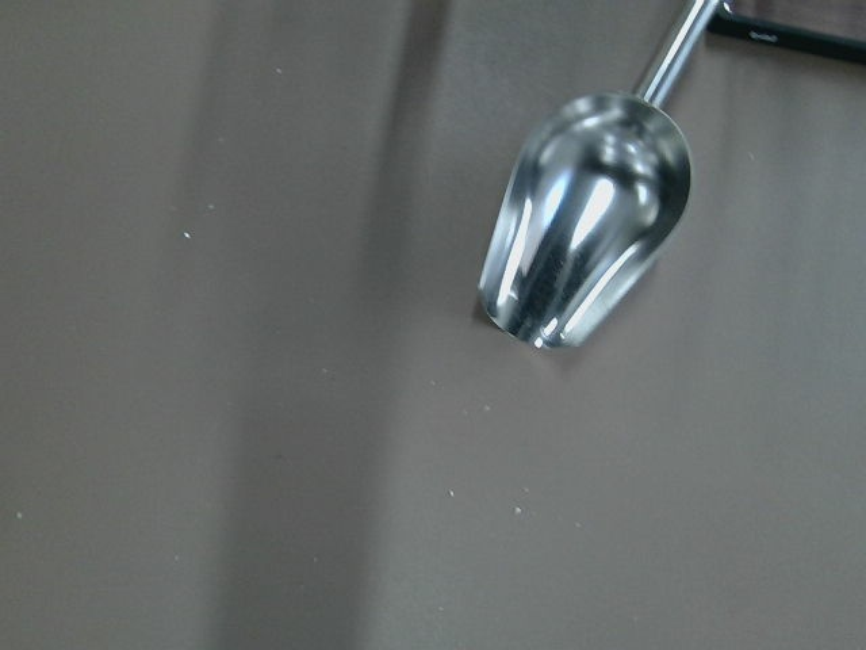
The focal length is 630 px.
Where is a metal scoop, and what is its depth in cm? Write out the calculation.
Position in the image: (597, 192)
Endpoints: (536, 129), (684, 203)
Size in the image = sqrt((684 - 536)**2 + (203 - 129)**2) = 165 px
Actual size ~ 9.3 cm
Distance from the camera = focal length * actual size / size in the image = 630 * 9.3 / 165 = 35.5 cm
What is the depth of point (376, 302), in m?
0.38
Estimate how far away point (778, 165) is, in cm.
38.7
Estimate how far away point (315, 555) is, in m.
0.38
